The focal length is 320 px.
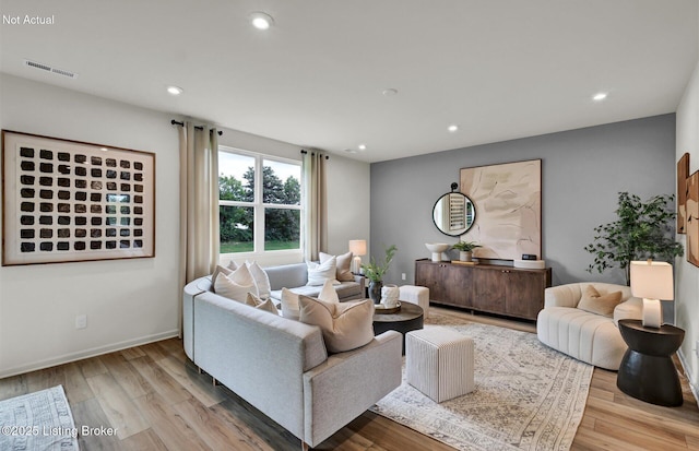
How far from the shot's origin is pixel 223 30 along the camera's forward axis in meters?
2.17

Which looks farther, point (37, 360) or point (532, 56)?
point (37, 360)

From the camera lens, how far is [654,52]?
2447 millimetres

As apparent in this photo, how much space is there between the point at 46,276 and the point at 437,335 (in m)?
3.70

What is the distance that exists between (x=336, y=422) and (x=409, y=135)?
3.93 m

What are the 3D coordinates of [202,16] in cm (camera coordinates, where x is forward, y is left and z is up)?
(203, 94, 134)

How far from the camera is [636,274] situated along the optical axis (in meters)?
2.54

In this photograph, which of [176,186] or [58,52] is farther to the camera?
[176,186]

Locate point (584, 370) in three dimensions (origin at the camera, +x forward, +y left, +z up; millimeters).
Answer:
(2977, -2218, -1369)

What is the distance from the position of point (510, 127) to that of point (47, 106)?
527 cm

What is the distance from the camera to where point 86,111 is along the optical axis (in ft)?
10.7

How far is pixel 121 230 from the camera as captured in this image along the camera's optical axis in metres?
3.48

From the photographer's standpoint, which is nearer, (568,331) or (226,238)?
(568,331)

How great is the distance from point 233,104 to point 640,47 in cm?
366

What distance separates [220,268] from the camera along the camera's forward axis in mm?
3318

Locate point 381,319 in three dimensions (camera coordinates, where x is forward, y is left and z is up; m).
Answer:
(3.21, -0.33, -0.96)

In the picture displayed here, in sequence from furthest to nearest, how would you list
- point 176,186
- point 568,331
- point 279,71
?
1. point 176,186
2. point 568,331
3. point 279,71

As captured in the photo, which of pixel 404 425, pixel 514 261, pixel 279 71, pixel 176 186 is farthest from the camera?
pixel 514 261

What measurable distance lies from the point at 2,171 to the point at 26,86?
0.83 m

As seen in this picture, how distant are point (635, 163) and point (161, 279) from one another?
6.05 metres

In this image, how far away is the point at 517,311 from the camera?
4418 millimetres

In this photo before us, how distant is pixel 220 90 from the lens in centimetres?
314

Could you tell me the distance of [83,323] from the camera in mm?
3244
